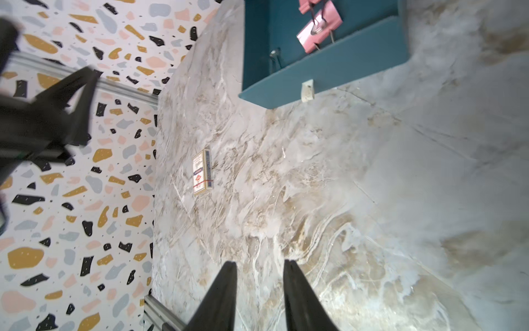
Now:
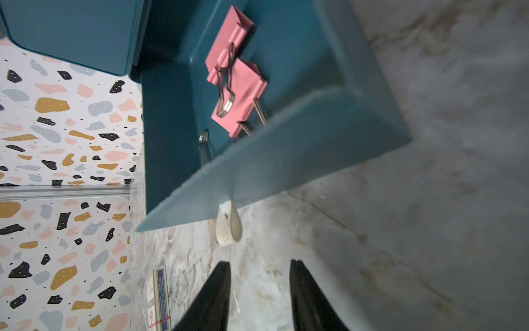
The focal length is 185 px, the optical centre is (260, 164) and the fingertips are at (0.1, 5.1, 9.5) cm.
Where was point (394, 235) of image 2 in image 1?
[387, 101]
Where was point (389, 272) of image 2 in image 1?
[380, 116]
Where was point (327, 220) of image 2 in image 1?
[357, 99]
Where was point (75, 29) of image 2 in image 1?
out of view
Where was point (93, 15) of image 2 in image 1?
out of view
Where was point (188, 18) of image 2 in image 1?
out of view
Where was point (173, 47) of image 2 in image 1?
out of view
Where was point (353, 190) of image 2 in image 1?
[375, 83]
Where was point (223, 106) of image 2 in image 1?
[314, 28]
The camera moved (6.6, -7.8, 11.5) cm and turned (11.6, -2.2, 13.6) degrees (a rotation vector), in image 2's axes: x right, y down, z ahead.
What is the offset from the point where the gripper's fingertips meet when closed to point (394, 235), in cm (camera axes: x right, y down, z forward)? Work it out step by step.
In image 1: (387, 101)
Lens distortion: small, but non-square pixels can throw off triangulation
Depth ≈ 7.6 cm
Right of the camera ≈ 5.5 cm
Down from the camera ≈ 2.7 cm
From the fingertips = (right, down, depth) − fingertips = (5.5, 2.7, 7.6) − (0.1, 5.1, 9.5) = (5.4, -2.4, -1.9) cm
Between the fingers? no
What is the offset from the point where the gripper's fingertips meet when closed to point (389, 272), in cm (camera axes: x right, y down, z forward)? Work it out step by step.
In image 1: (380, 116)
Lens distortion: small, but non-square pixels can throw off triangulation
Depth ≈ 7.7 cm
Right of the camera ≈ 5.4 cm
Down from the camera ≈ 4.2 cm
From the fingertips = (right, down, depth) − fingertips = (5.4, 4.2, 7.7) − (0.1, 5.1, 9.5) = (5.3, -0.9, -1.8) cm
Between the fingers? no
